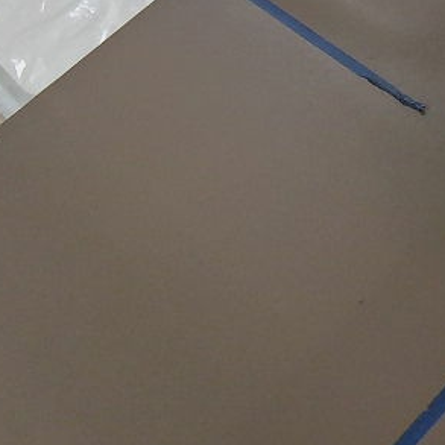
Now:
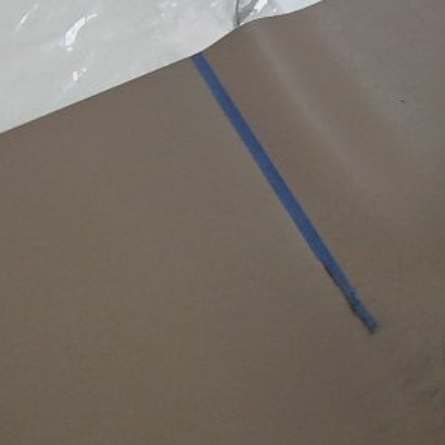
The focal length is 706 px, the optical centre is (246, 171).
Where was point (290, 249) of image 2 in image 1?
[336, 75]
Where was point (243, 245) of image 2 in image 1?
[297, 84]
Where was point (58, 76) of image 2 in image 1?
[92, 32]
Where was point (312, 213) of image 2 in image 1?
[343, 43]
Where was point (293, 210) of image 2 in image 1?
[328, 46]
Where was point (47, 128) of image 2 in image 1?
[107, 51]
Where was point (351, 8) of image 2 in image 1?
out of view
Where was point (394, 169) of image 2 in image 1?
out of view
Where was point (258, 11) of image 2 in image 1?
out of view
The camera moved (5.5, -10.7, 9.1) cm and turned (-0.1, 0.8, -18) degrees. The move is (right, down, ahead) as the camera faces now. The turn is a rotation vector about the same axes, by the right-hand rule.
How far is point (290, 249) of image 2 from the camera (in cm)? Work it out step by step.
Match in image 1: (336, 75)
Lens distortion: small
With the camera's turn undone = (336, 75) rotated by (0.1, -0.8, 18) degrees = (352, 105)
Shift in y = 105 - 249 = -144 px
Pixels from centre = 105 - 171 = -66 px
Depth = (focal length × move down - pixels from centre × move ahead) / shift = (706 × (-10.7) - (-66) × 9.1) / (-144) = (-7554.2 - (-600.6)) / (-144) = -6953.6 / (-144) = 48.3 cm
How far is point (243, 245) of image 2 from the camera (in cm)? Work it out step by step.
Match in image 1: (297, 84)
Lens distortion: small
With the camera's turn undone = (297, 84) rotated by (0.1, -0.8, 18) degrees = (312, 101)
Shift in y = 101 - 245 = -144 px
Pixels from centre = 101 - 171 = -70 px
Depth = (focal length × move down - pixels from centre × move ahead) / shift = (706 × (-10.7) - (-70) × 9.1) / (-144) = (-7554.2 - (-637)) / (-144) = -6917.2 / (-144) = 48.0 cm
